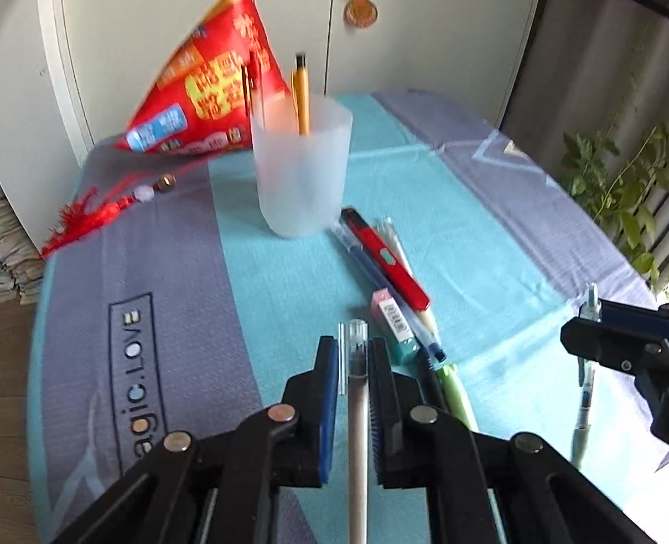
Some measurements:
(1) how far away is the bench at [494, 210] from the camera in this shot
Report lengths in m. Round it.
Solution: 0.31m
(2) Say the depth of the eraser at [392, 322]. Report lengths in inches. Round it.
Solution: 8in
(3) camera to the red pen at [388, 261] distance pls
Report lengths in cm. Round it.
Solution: 25cm
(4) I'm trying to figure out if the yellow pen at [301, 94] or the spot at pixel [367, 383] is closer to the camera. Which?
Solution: The spot at pixel [367, 383]
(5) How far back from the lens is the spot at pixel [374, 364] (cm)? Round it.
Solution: 10cm
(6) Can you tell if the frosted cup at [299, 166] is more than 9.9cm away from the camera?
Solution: Yes
